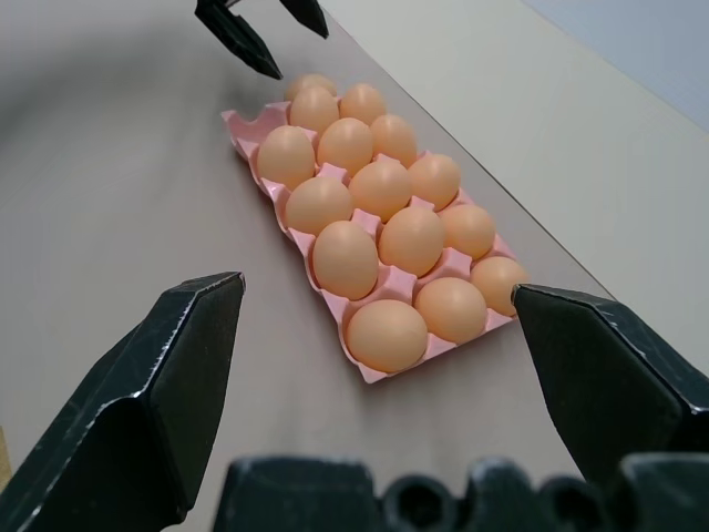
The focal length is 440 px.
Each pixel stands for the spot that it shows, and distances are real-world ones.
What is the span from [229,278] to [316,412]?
15.9 cm

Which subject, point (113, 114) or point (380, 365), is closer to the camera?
point (380, 365)

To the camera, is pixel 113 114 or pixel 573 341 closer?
pixel 573 341

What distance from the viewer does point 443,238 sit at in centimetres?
27.6

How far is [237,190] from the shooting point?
325 mm

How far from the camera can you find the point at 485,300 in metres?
0.264

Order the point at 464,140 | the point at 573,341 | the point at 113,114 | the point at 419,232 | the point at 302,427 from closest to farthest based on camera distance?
1. the point at 573,341
2. the point at 302,427
3. the point at 419,232
4. the point at 113,114
5. the point at 464,140

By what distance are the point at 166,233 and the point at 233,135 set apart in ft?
0.303

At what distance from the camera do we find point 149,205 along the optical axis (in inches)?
11.64

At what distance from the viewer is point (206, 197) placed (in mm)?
313

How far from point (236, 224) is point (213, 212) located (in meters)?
0.019

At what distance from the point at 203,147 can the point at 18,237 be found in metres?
0.142

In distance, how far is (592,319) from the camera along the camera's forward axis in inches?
2.87

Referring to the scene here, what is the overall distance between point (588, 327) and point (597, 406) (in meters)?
0.013

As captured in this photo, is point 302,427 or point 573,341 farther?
point 302,427

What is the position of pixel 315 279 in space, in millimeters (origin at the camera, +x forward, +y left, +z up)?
(257, 20, -9)

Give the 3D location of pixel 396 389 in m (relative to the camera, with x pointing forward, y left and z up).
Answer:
(0.247, -0.027, -0.070)

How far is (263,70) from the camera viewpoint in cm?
35.2

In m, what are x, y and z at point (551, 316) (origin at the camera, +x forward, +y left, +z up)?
(0.087, -0.040, -0.010)

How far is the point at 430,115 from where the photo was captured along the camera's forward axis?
0.445 meters

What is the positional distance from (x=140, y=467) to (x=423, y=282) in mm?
224

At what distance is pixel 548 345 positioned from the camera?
0.087 m

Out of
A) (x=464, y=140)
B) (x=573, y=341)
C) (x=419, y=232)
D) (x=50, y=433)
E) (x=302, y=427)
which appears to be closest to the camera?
(x=50, y=433)
